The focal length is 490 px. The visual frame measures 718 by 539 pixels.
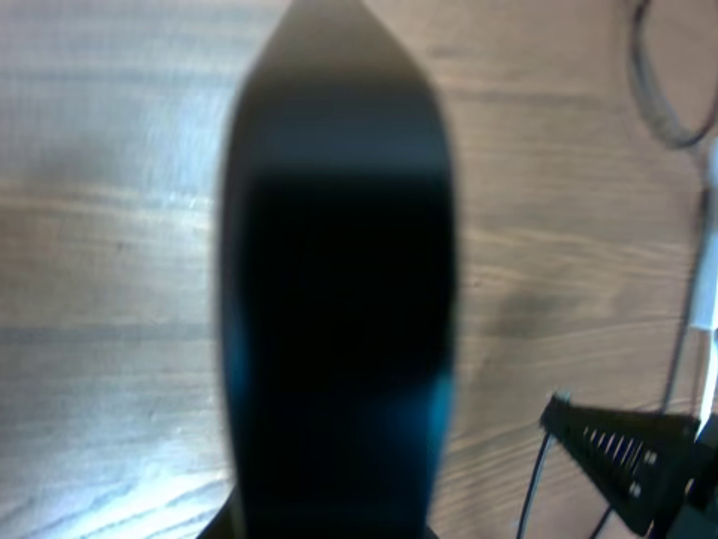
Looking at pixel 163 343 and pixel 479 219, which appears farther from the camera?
pixel 479 219

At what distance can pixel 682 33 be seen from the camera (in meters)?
0.476

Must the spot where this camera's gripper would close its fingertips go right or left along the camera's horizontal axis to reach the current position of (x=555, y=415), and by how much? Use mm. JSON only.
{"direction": "right", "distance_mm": 134}

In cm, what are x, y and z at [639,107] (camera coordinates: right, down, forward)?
(25.5, -14.8, 45.6)

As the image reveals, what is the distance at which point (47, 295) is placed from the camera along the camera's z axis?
23.5 cm

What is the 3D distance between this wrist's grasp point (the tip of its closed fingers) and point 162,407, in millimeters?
209

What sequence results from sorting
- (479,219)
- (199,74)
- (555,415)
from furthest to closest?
(479,219) → (555,415) → (199,74)

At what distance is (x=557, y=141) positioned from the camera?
407 millimetres

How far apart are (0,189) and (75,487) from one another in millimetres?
160

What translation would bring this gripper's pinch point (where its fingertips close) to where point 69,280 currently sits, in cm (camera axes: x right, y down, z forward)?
(-14.2, -2.8, 14.4)

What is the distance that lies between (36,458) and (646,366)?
0.533 m

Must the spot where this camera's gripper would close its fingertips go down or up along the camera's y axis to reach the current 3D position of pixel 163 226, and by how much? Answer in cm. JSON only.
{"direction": "up", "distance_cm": 5.7}

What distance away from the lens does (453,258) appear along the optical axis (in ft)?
1.200

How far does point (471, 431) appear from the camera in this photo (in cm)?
39.6

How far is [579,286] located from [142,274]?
1.191 feet

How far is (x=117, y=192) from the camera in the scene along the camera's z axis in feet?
0.808

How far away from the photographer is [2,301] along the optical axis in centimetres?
22.5

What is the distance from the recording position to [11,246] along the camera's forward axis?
22.5 cm

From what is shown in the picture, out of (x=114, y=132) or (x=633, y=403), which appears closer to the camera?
(x=114, y=132)

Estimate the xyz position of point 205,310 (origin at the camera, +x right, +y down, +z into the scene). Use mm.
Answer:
(-89, 24, 276)

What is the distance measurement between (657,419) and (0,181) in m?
0.374

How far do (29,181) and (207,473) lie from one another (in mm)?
190

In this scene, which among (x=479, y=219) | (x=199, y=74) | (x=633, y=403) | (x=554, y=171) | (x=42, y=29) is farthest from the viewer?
(x=633, y=403)

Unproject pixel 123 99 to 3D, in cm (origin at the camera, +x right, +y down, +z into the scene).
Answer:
(-12.2, -8.8, 24.3)

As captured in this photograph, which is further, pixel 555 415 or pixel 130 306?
pixel 555 415

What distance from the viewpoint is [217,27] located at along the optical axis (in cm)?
26.2

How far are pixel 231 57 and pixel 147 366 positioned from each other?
17.8 centimetres
